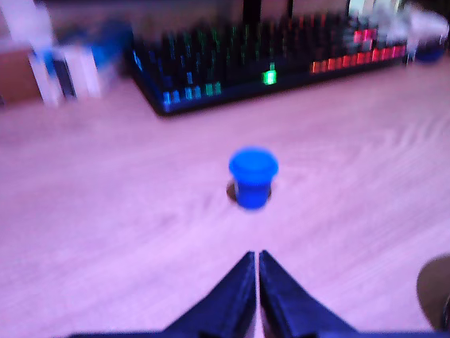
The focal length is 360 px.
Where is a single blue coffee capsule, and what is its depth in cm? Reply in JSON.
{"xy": [253, 176], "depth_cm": 25.2}
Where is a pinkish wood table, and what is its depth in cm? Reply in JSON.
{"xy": [105, 212], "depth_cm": 27.6}
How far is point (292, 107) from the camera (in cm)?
41.2
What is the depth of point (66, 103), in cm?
40.4
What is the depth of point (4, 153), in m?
0.33
